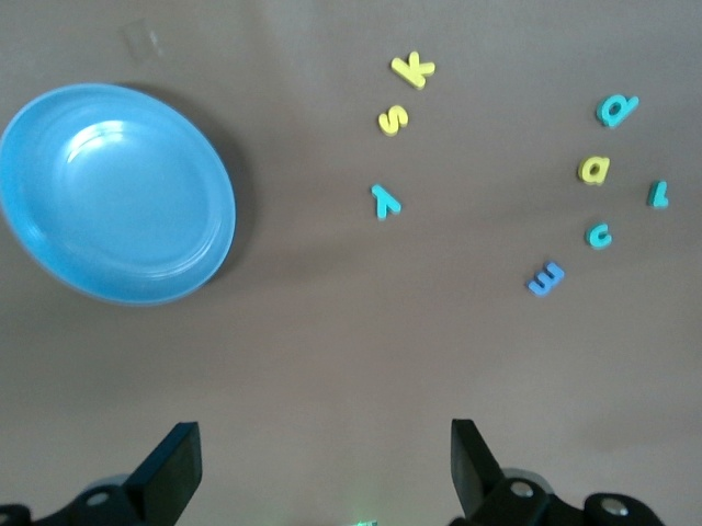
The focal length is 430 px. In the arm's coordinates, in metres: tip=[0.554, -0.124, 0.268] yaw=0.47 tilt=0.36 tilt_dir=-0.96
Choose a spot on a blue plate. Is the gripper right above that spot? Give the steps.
Blue plate: pixel (115, 192)
Where the gripper would land: (326, 209)
Gap right in the image ≈ -0.190 m
Gap up in the image ≈ 0.027 m
Image right, in the arm's axes = (cos(yaw), sin(yaw)) = (cos(0.47), sin(0.47)) = (0.892, 0.453)
Image up, in the arm's axes = (-sin(yaw), cos(yaw)) = (-0.453, 0.892)
Move = gap right × image right + gap up × image up = -0.190 × (0.892, 0.453) + 0.027 × (-0.453, 0.892) = (-0.182, -0.062) m
Target = tip + move = (0.554, -0.124) + (-0.182, -0.062) = (0.372, -0.186) m
Length of the move = √((-0.182)² + (-0.062)²) = 0.192 m
Lined up (within 0.02 m)? 0.192 ≥ 0.02, so no
